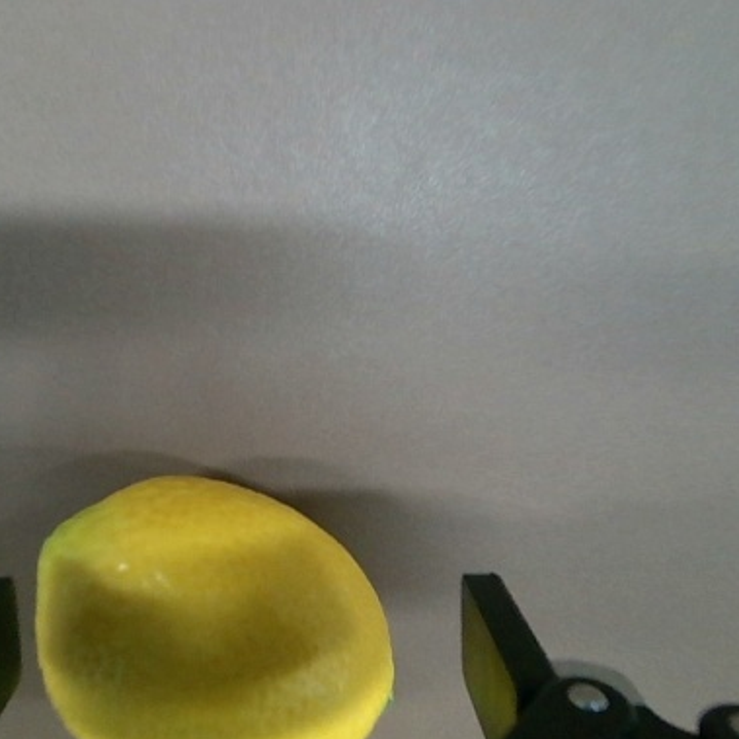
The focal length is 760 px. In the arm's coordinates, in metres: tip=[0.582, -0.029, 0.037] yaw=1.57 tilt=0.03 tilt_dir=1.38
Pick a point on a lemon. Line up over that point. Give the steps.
Lemon: pixel (215, 636)
Where the gripper would land: (241, 587)
Error right in the image: about -0.005 m
Error up in the image: about -0.005 m
Image right, in the arm's axes = (cos(yaw), sin(yaw)) = (cos(1.57), sin(1.57)) = (0.001, 1.000)
Image up, in the arm's axes = (-sin(yaw), cos(yaw)) = (-1.000, 0.001)
Move = error right * image right + error up * image up = -0.005 * (0.001, 1.000) + (-0.005) * (-1.000, 0.001) = (0.005, -0.005) m
Goal = tip + move = (0.582, -0.029) + (0.005, -0.005) = (0.587, -0.034) m
Length of the move = sqrt(0.005^2 + (-0.005)^2) = 0.007 m
Lined up before the move (within 0.02 m)? 0.007 < 0.02, so yes
